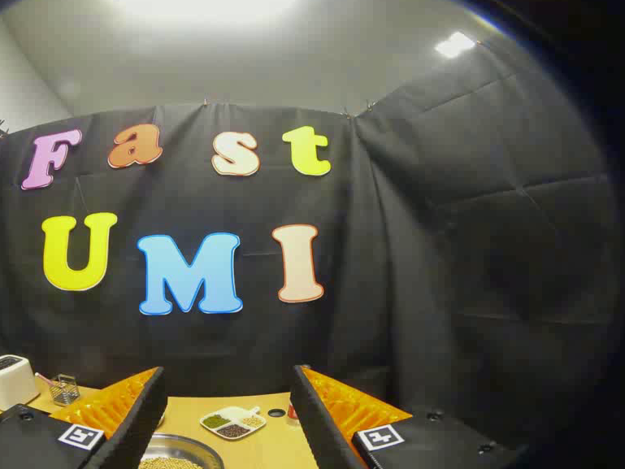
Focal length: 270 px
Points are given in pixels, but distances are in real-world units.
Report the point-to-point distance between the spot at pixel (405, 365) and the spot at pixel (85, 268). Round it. 46 in
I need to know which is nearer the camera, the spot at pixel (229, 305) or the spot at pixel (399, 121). the spot at pixel (229, 305)
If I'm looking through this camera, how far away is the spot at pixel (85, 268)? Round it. 25 in
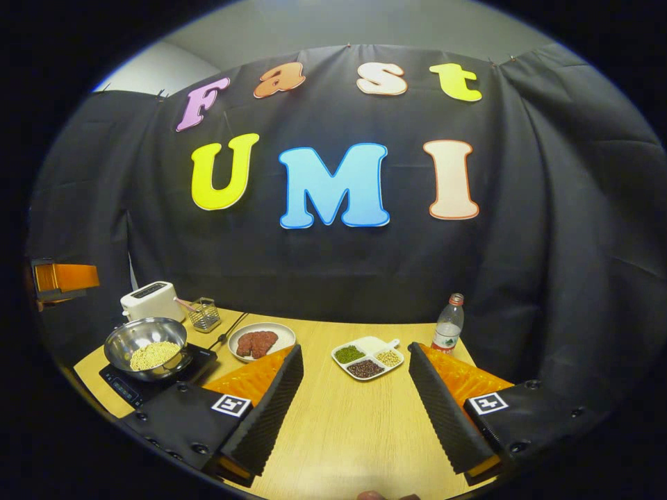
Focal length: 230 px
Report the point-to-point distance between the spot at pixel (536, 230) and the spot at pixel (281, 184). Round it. 35 in
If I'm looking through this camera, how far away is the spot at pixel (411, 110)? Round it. 23 in
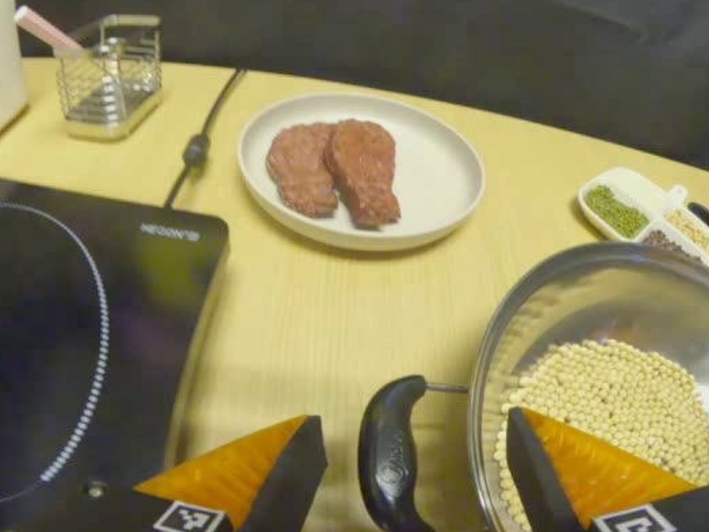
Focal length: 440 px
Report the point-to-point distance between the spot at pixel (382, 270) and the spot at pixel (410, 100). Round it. 13 in
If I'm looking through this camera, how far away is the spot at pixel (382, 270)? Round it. 12 in
